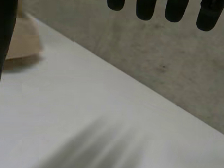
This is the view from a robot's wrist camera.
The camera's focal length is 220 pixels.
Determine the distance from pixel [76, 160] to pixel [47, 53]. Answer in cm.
roughly 32.6 centimetres
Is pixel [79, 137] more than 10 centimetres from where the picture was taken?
yes
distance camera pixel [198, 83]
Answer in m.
roughly 0.586 metres
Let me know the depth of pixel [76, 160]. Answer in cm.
roughly 26.5 centimetres
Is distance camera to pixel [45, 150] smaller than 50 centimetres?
yes
